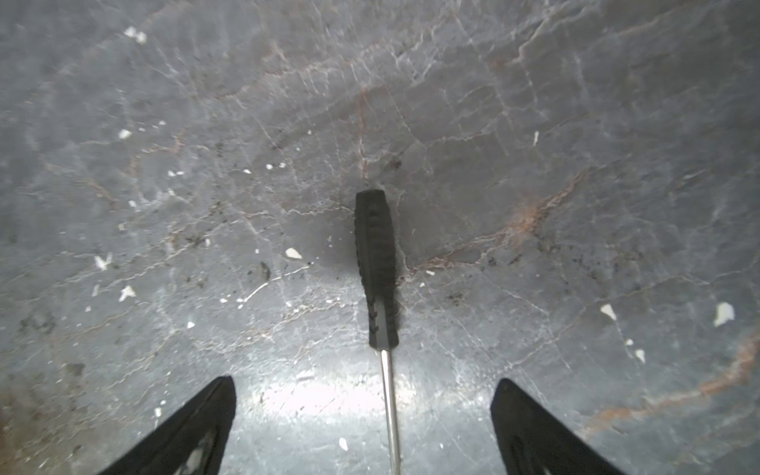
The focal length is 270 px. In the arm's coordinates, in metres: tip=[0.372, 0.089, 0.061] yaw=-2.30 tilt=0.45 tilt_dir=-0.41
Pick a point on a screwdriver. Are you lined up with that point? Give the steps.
Screwdriver: at (373, 226)
Going straight down, the gripper lands at: (377, 337)
Gap right in the image ≈ -0.001 m
Gap up in the image ≈ 0.053 m
Image right, in the arm's axes = (cos(yaw), sin(yaw)) = (cos(-2.30), sin(-2.30)) = (-0.666, -0.746)
Image up, in the arm's axes = (-sin(yaw), cos(yaw)) = (0.746, -0.666)
Move = gap right × image right + gap up × image up = -0.001 × (-0.666, -0.746) + 0.053 × (0.746, -0.666) = (0.040, -0.035) m
Target = tip + move = (0.372, 0.089) + (0.040, -0.035) = (0.412, 0.054) m
Length of the move = √(0.040² + (-0.035)²) = 0.053 m
Lined up (within 0.02 m)? 0.053 ≥ 0.02, so no
